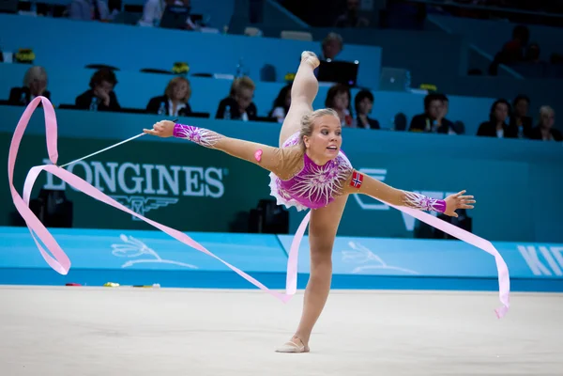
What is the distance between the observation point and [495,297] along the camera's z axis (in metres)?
13.1

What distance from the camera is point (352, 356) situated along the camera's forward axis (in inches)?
312

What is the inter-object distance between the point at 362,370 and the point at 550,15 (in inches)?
813

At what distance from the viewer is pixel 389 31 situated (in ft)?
81.6

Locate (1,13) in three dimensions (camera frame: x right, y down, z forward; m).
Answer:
(-3.09, -1.92, 19.03)

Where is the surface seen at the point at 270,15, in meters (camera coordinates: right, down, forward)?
(-0.16, -2.49, 24.95)

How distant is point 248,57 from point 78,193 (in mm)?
6186

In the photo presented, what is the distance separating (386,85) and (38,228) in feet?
37.9

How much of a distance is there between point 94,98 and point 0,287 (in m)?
4.34

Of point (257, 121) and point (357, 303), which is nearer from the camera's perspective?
point (357, 303)

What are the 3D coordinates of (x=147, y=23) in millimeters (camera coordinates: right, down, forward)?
(-1645, -2015, 21234)

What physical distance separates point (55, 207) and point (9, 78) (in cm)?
237

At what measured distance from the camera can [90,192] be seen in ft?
30.1

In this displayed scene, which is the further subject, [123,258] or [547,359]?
[123,258]

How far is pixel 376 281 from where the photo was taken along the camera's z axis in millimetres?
14391

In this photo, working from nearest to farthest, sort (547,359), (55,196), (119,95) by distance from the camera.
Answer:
(547,359)
(55,196)
(119,95)

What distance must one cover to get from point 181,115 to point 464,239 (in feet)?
23.5

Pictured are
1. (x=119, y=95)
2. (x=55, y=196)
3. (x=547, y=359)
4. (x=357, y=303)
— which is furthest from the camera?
(x=119, y=95)

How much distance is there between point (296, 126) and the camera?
9.63m

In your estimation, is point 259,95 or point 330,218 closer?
point 330,218

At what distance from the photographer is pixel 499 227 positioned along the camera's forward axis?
16172 millimetres

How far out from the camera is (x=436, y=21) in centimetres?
2645

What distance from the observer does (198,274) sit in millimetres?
13742
